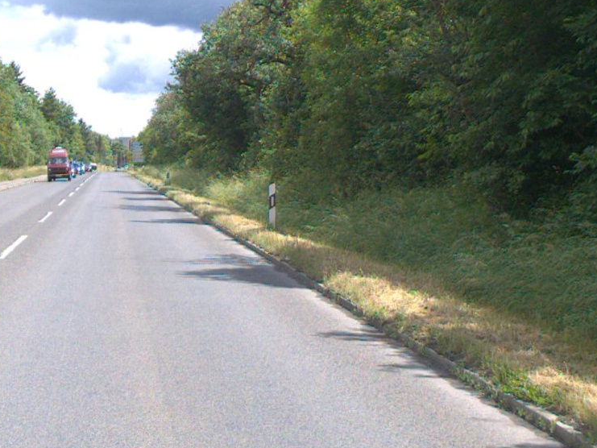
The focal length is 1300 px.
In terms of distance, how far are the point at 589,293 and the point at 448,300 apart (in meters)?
2.51

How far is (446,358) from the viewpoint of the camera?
1050cm

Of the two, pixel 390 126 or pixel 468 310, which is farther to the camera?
pixel 390 126

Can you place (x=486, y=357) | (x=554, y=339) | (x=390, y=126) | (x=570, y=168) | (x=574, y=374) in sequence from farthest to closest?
(x=390, y=126)
(x=570, y=168)
(x=554, y=339)
(x=486, y=357)
(x=574, y=374)

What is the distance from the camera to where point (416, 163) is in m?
30.4

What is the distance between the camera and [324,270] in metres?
17.2

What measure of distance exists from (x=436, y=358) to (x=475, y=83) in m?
9.67

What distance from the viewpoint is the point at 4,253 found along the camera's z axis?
2122 cm

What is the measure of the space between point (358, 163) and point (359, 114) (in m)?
1.88

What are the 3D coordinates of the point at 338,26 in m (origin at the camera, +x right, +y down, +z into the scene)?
(1.06, -4.98, 34.53)

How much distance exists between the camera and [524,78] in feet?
65.8

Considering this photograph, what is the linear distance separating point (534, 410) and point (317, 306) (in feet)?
20.4

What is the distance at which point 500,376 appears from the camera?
30.4 feet

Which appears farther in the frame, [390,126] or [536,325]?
[390,126]

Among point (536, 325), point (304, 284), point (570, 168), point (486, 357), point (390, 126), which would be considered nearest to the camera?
point (486, 357)

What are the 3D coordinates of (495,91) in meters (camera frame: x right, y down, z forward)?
(2.82, -1.84, 19.24)

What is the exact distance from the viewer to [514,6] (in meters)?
19.4

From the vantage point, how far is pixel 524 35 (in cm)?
1985

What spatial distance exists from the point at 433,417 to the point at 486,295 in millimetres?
7295

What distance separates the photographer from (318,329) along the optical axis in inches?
485

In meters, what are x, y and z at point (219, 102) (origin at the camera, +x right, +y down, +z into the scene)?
(-3.76, -5.53, 62.15)

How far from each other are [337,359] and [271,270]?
8760mm
